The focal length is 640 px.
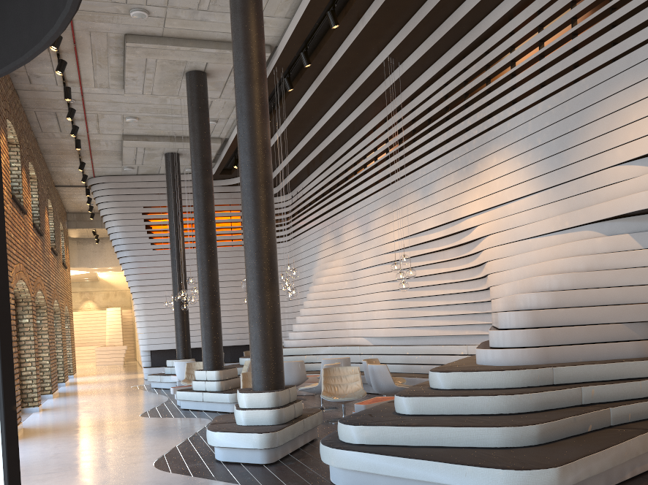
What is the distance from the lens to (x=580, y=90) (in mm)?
7351

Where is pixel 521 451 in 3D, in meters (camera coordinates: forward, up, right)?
(4.70, -1.57, 1.49)

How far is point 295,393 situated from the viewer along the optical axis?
7353mm

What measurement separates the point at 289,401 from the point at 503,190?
13.2ft

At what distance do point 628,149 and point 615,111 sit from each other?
47cm

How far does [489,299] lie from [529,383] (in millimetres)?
4164

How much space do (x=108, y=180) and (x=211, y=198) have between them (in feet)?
29.3

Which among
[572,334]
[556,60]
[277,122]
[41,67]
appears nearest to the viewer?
[572,334]

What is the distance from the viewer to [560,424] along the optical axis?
504cm

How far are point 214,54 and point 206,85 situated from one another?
0.82 meters

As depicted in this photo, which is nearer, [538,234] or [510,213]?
[538,234]

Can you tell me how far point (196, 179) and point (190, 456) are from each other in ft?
19.0

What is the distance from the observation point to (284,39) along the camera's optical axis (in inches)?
432

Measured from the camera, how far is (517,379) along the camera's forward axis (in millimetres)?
5696

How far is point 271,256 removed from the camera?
23.8 feet

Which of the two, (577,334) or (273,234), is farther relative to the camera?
(273,234)

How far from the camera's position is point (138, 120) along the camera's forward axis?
48.4ft

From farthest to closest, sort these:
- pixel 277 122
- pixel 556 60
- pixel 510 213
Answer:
pixel 277 122 → pixel 510 213 → pixel 556 60

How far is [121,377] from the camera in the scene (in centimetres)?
2128

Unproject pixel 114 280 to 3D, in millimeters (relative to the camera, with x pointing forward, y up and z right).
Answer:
(38903, -2326, -12635)

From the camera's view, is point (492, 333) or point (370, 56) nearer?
point (492, 333)

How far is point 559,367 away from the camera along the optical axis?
580 cm

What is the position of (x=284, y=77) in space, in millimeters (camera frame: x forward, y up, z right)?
(12635, 3064, -749)
